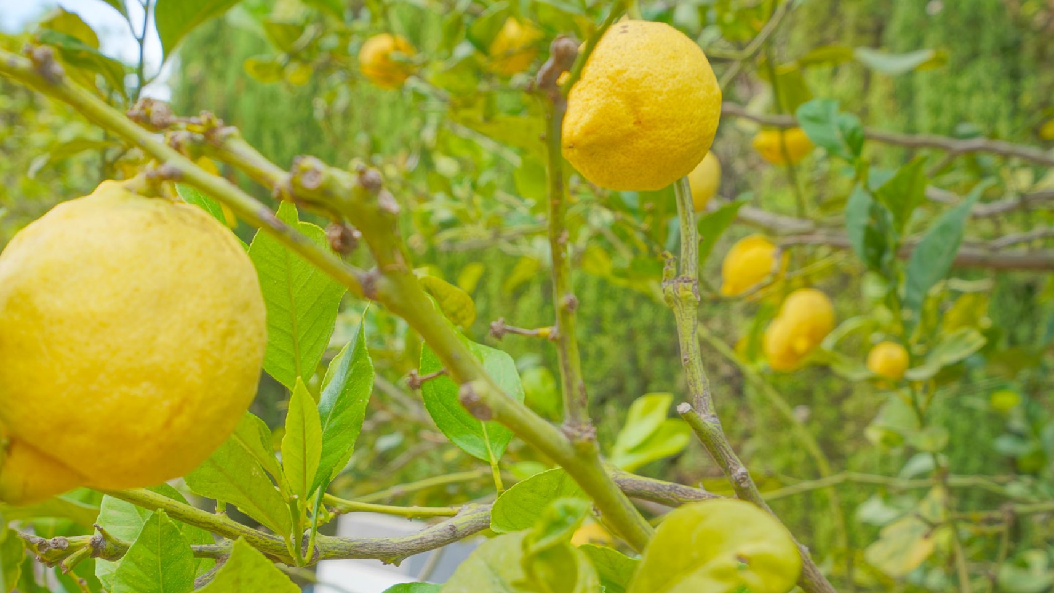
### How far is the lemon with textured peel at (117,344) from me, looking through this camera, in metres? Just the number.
0.273

